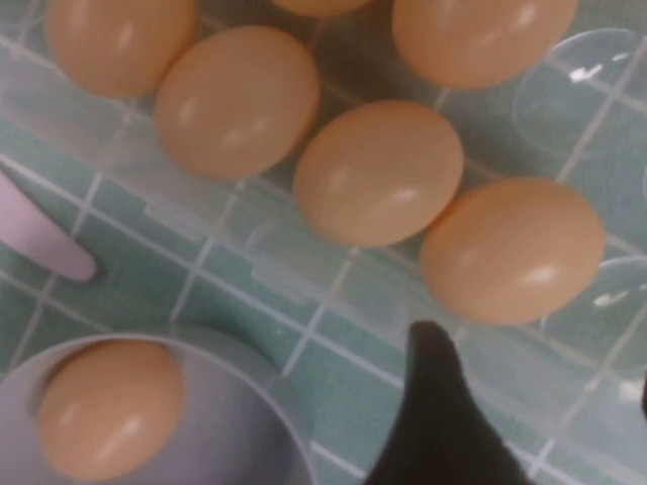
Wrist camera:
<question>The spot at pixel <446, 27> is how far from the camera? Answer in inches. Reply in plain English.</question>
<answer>It's 6.3in away.</answer>
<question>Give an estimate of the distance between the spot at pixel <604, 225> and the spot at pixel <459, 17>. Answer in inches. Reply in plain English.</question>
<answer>approx 3.3in</answer>
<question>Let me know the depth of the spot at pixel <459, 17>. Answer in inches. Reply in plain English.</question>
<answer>The camera is 6.2in from the spot at pixel <459, 17>.</answer>
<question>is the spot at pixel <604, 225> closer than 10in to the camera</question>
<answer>Yes.</answer>
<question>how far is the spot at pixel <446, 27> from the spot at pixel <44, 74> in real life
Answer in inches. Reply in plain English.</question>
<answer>5.4in or so.</answer>
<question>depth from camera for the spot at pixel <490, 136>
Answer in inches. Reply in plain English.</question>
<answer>7.7in from the camera.</answer>
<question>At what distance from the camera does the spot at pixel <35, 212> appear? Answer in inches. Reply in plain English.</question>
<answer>Looks like 8.9in.</answer>
